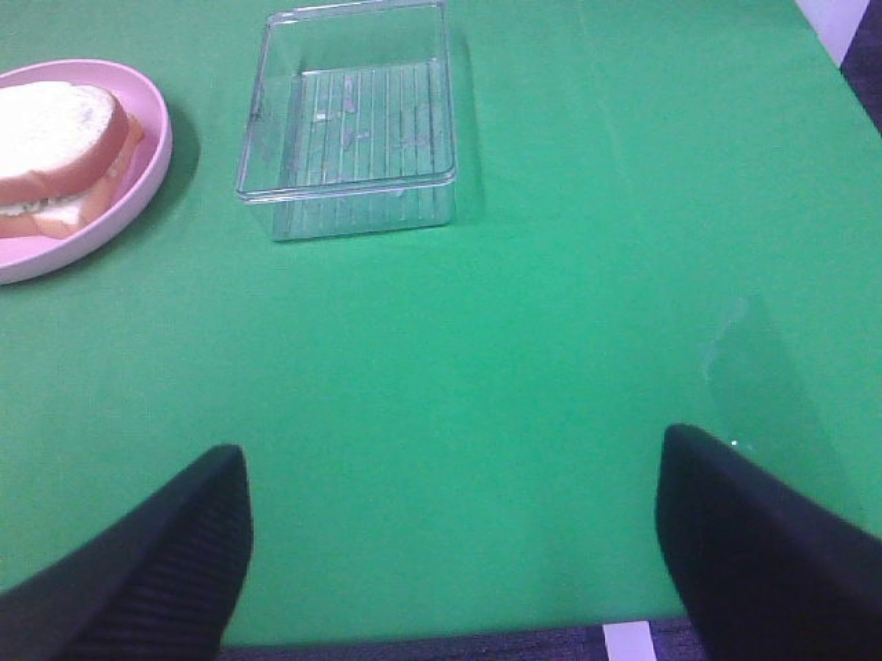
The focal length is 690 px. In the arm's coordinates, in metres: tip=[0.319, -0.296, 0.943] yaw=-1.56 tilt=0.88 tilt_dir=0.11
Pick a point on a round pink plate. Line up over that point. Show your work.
Round pink plate: at (35, 255)
Going straight down, the gripper lands at: (480, 609)
Error right in the picture ≈ -0.246 m
Error up in the picture ≈ 0.187 m
Picture right, in the arm's axes = (cos(yaw), sin(yaw)) = (cos(-1.56), sin(-1.56)) = (0.011, -1.000)
Picture up, in the arm's axes = (-sin(yaw), cos(yaw)) = (1.000, 0.011)
Move = error right × picture right + error up × picture up = -0.246 × (0.011, -1.000) + 0.187 × (1.000, 0.011) = (0.184, 0.248) m
Target = tip + move = (0.319, -0.296) + (0.184, 0.248) = (0.503, -0.048) m
Length of the move = √(0.184² + 0.248²) = 0.309 m
Lined up to begin with (within 0.02 m)? 0.309 ≥ 0.02, so no
